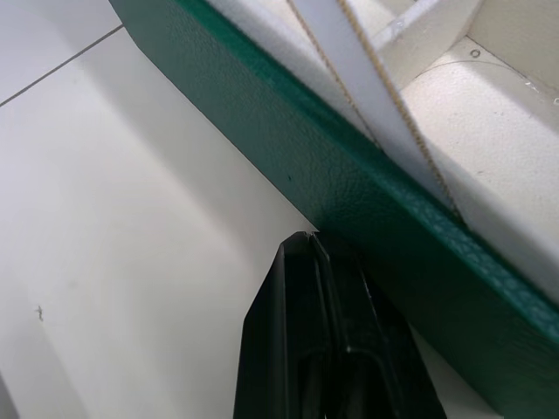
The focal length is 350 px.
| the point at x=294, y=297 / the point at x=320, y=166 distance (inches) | 1 |
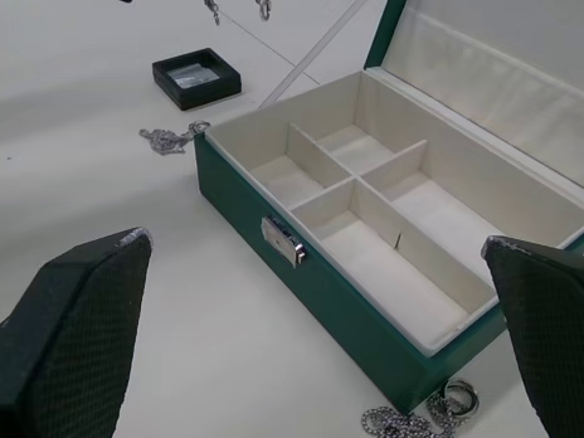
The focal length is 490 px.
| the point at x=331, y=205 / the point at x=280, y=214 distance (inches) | 3 |
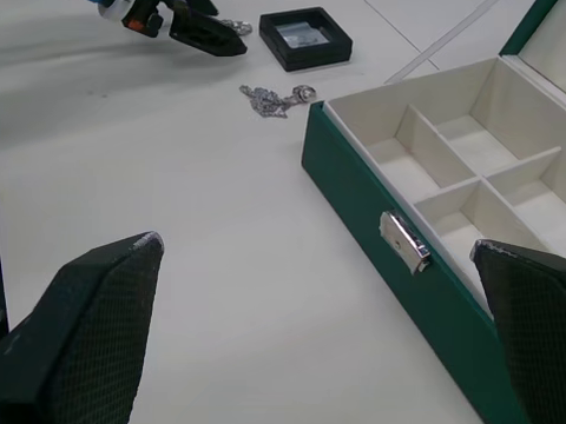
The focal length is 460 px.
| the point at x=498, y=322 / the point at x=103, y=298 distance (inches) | 3 |
